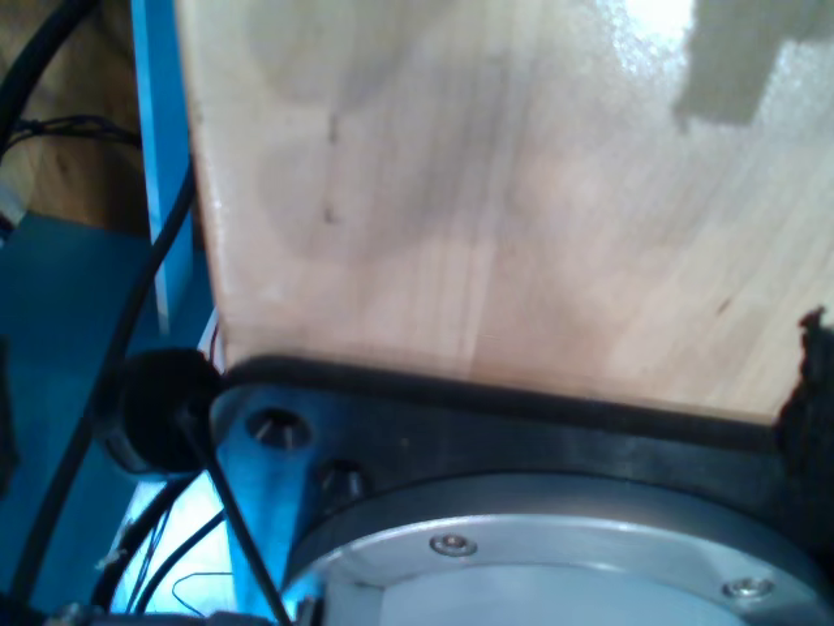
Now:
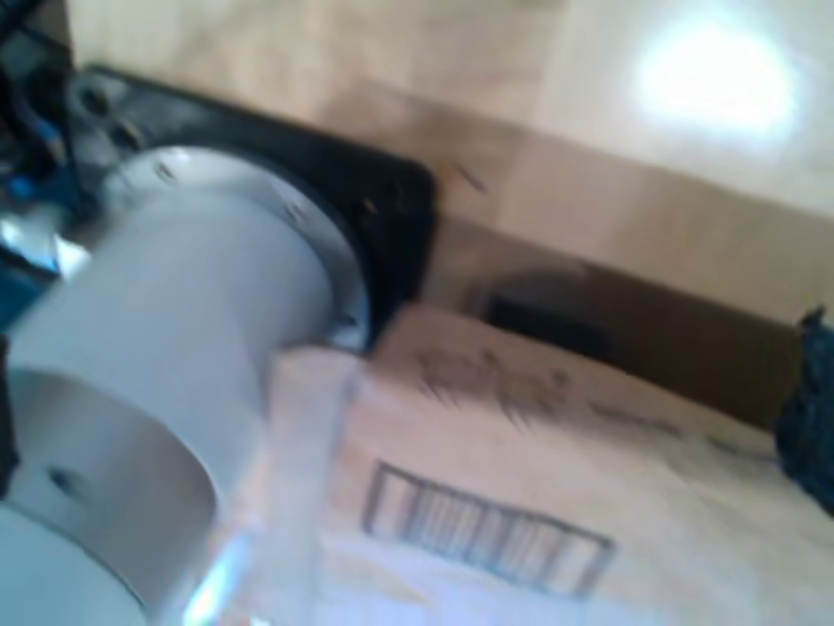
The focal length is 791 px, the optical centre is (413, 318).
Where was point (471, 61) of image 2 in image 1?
out of view
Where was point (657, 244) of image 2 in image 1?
out of view
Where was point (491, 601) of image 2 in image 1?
out of view
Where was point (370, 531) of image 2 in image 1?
out of view
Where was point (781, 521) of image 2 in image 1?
out of view
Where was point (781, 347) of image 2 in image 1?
out of view
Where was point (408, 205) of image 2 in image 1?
out of view
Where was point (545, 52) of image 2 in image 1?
out of view
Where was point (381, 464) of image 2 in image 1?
out of view
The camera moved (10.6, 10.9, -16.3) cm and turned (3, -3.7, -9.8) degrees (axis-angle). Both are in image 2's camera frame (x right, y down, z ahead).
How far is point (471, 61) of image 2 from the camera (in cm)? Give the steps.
In image 1: out of view, so can't triangulate
Estimated depth ≈ 26.3 cm
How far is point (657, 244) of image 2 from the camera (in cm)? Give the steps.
In image 1: out of view, so can't triangulate
Estimated depth ≈ 28.7 cm
